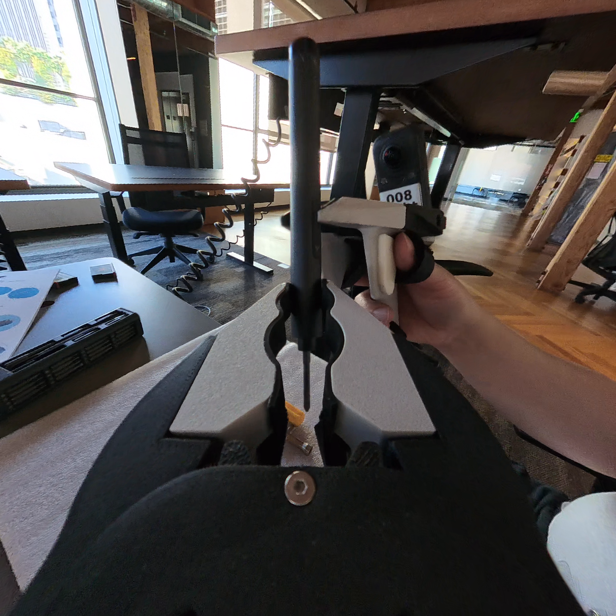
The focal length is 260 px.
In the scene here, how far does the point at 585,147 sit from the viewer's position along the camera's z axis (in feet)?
10.91

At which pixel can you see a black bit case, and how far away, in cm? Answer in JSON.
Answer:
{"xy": [66, 350], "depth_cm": 29.6}

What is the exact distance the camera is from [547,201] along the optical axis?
4489mm

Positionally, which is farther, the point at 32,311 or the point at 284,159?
the point at 284,159

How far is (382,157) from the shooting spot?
9.45 inches

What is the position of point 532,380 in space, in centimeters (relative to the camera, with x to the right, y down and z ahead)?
(20.0, 6.5, 23.1)

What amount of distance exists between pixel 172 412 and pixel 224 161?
4.63 m

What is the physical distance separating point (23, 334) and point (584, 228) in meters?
3.93

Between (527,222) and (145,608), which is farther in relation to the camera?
(527,222)

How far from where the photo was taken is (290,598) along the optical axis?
0.04 meters

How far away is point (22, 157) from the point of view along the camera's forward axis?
237.5cm

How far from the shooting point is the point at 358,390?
0.242 ft

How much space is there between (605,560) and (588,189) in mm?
5568

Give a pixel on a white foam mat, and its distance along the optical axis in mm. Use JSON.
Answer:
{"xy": [83, 450], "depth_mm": 238}

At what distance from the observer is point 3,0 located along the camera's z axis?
198.8 centimetres

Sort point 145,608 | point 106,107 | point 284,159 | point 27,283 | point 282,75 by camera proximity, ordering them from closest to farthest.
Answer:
point 145,608
point 27,283
point 282,75
point 106,107
point 284,159

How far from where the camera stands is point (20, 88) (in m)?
2.21

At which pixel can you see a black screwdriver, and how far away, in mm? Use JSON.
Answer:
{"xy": [303, 166], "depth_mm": 119}

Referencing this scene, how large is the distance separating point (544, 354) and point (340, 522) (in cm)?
28.6

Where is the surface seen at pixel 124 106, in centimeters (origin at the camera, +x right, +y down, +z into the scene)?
(-174.2, -191.6, 245.1)

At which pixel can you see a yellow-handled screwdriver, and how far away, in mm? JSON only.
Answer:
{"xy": [293, 416], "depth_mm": 274}
